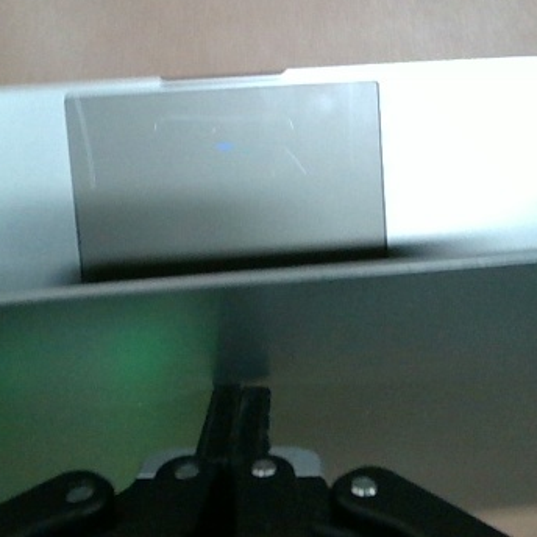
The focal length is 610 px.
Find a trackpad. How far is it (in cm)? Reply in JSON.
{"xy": [224, 174], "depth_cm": 26.3}
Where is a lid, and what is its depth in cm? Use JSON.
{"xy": [525, 344], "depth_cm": 16.1}
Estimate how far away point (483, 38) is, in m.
0.271
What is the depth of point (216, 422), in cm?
14.0
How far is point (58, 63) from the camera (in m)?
0.259
